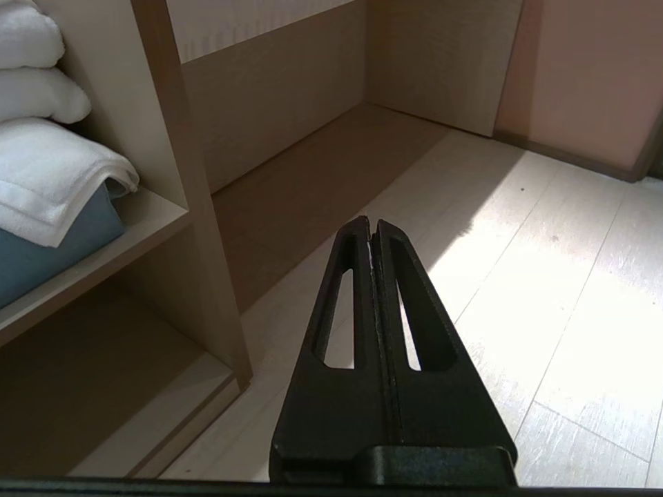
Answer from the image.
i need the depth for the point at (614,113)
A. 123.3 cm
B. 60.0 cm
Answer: A
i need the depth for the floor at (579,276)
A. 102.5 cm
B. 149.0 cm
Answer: A
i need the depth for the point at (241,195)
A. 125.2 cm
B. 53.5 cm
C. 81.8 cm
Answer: A
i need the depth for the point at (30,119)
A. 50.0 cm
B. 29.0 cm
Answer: A
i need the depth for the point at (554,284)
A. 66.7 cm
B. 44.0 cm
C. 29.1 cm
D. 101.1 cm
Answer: D
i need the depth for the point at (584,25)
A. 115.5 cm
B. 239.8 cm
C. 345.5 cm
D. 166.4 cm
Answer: A
